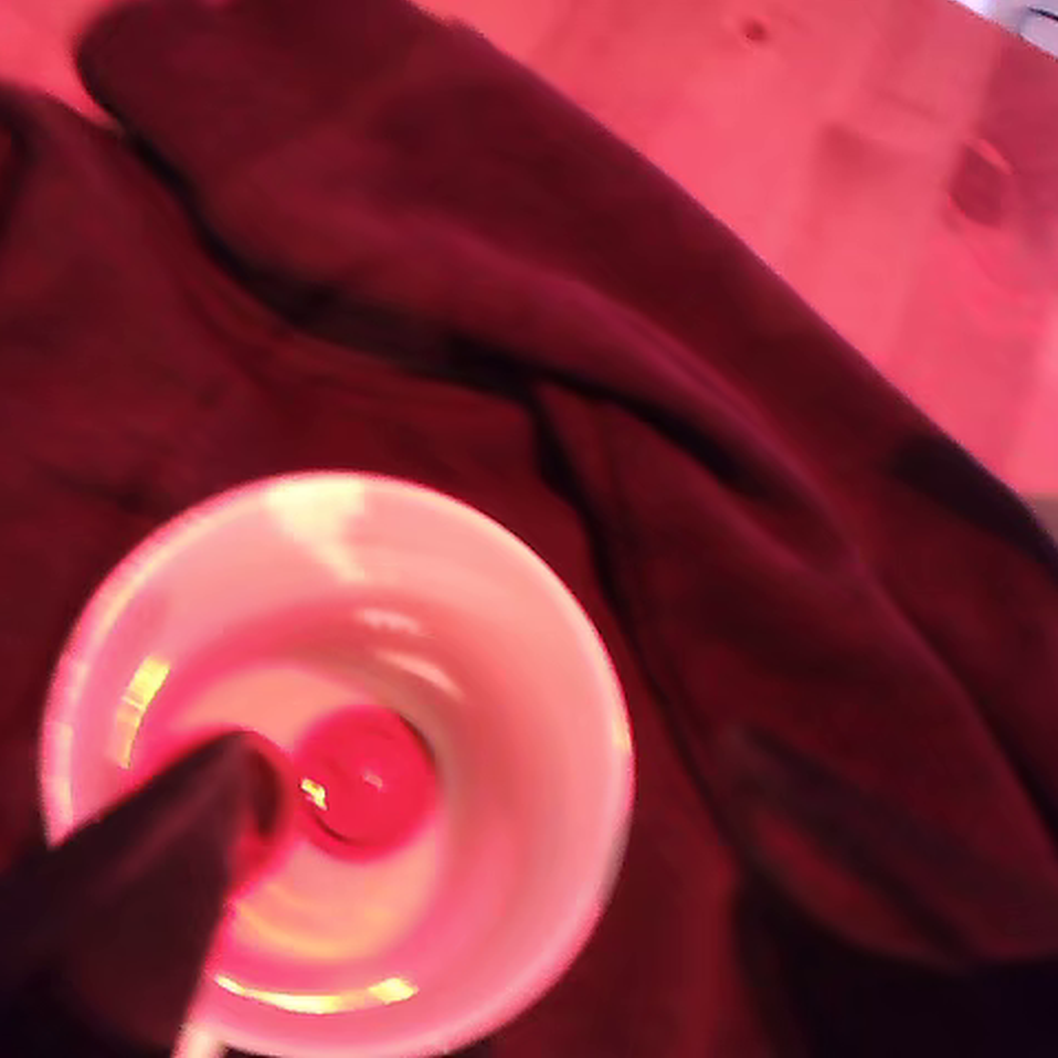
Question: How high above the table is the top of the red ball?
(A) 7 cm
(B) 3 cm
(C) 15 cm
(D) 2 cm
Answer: B

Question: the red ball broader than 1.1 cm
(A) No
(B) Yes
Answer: B

